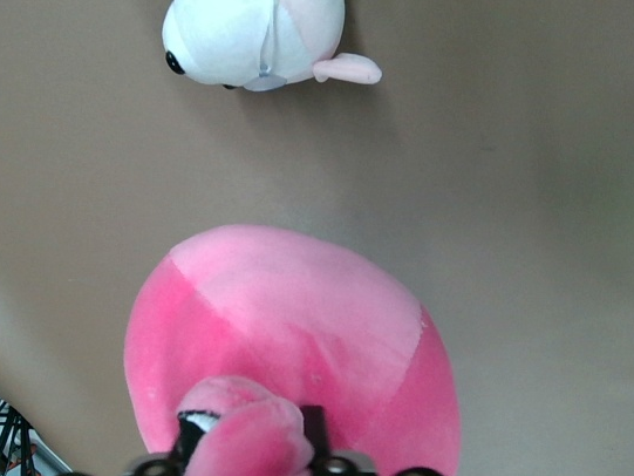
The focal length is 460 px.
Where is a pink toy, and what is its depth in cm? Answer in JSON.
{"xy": [258, 321], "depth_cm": 17.0}
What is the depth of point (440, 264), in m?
0.521
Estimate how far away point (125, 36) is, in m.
0.392
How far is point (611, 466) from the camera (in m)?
0.722
